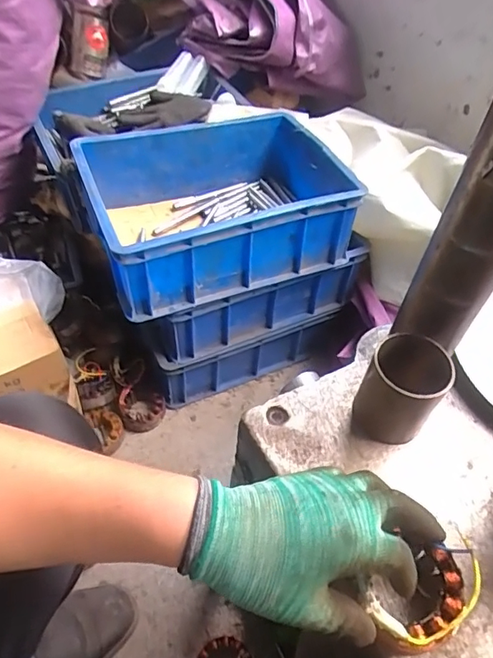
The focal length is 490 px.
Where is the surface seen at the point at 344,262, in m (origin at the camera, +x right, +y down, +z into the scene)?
(0.172, -0.116, 0.862)

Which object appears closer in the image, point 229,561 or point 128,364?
point 229,561

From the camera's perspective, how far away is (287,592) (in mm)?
300

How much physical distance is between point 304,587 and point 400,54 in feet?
3.727

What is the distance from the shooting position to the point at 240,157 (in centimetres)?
90.2

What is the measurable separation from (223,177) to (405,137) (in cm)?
38.0

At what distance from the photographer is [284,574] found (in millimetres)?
301

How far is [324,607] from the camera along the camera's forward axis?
1.023 ft

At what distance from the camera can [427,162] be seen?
0.854m

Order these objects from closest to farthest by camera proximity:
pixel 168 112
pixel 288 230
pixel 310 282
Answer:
1. pixel 288 230
2. pixel 310 282
3. pixel 168 112

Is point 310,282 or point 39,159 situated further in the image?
point 39,159

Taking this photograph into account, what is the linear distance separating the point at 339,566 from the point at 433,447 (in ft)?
0.678

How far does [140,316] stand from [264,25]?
24.42 inches

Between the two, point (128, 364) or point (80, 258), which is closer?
point (128, 364)

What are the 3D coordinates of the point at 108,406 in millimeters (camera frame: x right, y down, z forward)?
(-261, 148, 940)

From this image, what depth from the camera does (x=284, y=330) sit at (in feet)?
3.171

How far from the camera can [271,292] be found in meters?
0.853

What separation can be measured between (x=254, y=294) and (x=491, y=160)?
1.720 feet

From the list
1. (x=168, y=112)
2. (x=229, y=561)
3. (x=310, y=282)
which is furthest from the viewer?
(x=168, y=112)

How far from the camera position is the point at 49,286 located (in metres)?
0.818

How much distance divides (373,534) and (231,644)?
1.677ft

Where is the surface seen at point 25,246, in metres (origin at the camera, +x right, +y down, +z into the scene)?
(-0.511, -0.189, 1.159)

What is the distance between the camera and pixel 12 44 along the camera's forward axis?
2.488 feet
